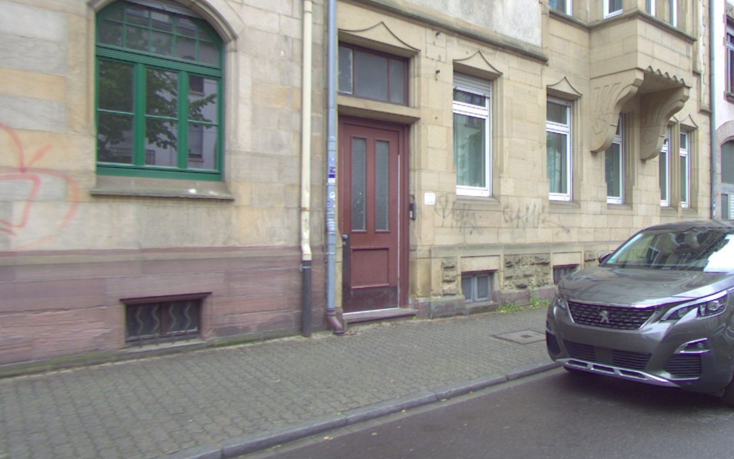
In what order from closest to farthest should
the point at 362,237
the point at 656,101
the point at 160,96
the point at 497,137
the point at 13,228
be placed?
the point at 13,228 → the point at 362,237 → the point at 497,137 → the point at 160,96 → the point at 656,101

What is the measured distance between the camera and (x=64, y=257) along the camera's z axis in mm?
5618

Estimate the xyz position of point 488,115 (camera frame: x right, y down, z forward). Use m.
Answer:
(2.12, -1.91, 9.32)

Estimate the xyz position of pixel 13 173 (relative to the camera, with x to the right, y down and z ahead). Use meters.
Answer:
(-3.28, -0.51, 5.43)

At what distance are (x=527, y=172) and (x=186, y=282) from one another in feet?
20.0

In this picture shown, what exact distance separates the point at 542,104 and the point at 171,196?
6794mm

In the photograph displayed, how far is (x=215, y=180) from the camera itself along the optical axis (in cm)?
670

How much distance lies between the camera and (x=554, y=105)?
36.3 feet

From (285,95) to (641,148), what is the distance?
28.5 ft

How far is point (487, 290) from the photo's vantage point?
9128mm

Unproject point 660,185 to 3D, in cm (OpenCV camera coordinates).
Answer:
(697, -100, 1229)

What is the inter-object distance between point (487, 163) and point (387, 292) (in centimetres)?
295

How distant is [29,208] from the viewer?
18.0 feet

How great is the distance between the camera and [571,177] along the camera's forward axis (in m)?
10.7

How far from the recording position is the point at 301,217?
704 cm

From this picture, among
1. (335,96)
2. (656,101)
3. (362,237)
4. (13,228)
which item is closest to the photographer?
(13,228)

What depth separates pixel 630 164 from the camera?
1172 cm

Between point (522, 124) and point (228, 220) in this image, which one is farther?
point (522, 124)

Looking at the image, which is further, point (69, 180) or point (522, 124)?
point (522, 124)

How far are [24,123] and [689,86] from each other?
11721 millimetres

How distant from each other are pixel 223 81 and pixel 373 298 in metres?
3.47

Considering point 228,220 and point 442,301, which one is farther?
point 442,301

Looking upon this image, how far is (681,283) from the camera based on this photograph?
4.33 m
